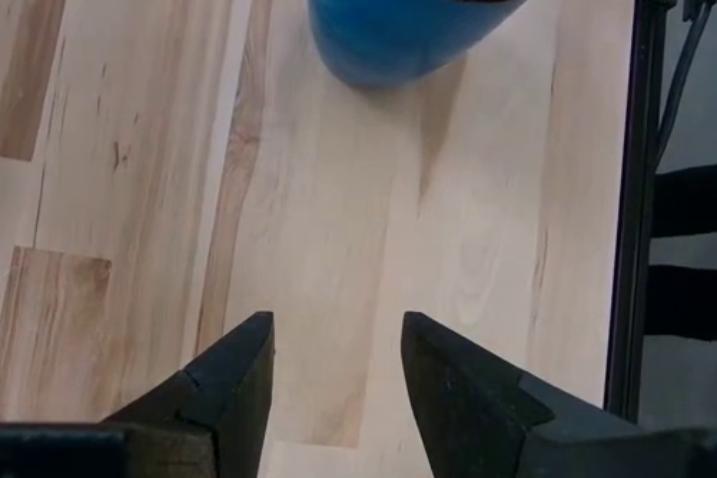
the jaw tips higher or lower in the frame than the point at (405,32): Lower.
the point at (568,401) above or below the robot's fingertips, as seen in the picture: Below.
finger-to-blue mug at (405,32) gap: 12 centimetres.
